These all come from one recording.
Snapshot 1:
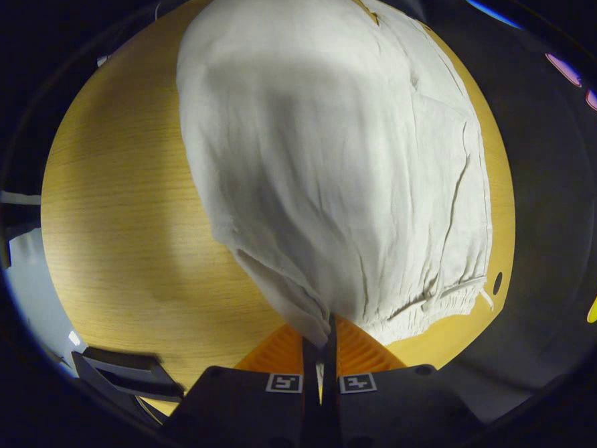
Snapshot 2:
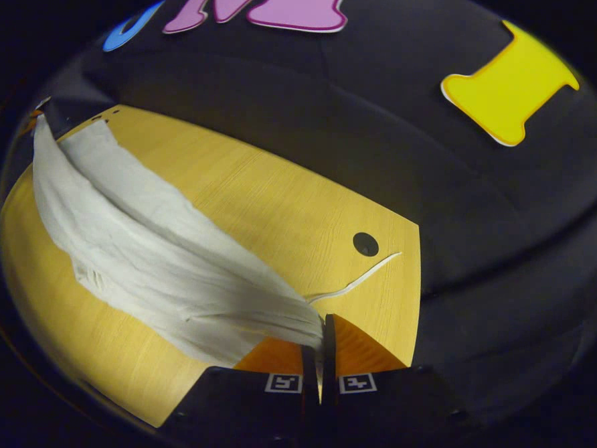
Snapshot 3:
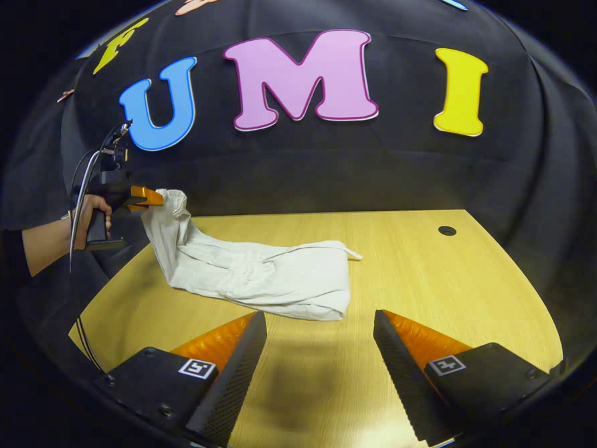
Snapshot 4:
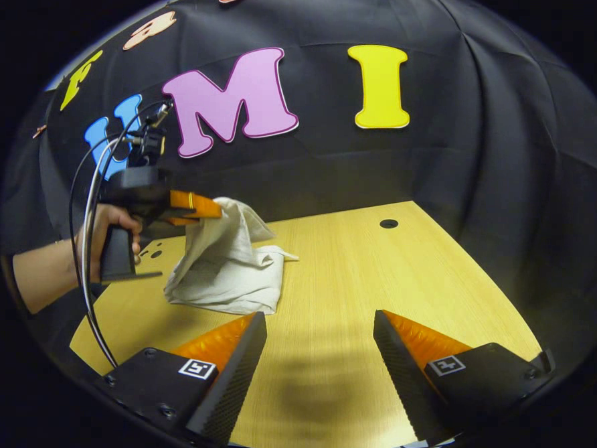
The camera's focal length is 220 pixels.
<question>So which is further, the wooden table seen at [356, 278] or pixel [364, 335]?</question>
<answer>Probably the wooden table seen at [356, 278].</answer>
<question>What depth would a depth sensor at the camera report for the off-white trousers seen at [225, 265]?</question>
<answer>It's roughly 485mm from the lens.</answer>
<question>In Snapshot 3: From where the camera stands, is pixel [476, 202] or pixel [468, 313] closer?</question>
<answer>Pixel [468, 313] is the nearer one.</answer>
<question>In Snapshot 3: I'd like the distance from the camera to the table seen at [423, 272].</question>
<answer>Maybe 408mm.</answer>
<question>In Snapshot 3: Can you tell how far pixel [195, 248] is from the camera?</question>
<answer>Looks like 578mm.</answer>
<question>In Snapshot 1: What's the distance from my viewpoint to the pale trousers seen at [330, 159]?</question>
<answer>Looks like 133mm.</answer>
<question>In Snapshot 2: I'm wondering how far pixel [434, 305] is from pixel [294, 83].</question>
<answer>Around 701mm.</answer>
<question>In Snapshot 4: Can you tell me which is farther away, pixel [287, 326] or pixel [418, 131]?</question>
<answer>Pixel [418, 131] is the more distant one.</answer>
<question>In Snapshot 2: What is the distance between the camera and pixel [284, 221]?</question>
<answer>It's 359mm away.</answer>
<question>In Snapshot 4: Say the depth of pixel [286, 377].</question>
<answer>It's about 257mm away.</answer>
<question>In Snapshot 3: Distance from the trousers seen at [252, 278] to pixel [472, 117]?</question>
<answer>~734mm</answer>
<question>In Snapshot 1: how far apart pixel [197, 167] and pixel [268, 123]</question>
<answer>Approximately 51mm.</answer>
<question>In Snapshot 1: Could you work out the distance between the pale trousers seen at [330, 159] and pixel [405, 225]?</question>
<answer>It's about 85mm.</answer>
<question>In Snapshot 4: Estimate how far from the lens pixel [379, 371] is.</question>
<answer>Roughly 233mm.</answer>
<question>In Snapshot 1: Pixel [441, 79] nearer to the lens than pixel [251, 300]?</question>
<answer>nope</answer>
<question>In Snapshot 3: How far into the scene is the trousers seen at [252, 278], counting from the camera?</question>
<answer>Its depth is about 415mm.</answer>
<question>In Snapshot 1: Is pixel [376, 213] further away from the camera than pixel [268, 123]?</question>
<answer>yep</answer>
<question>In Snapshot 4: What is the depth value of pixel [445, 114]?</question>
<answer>Looks like 474mm.</answer>
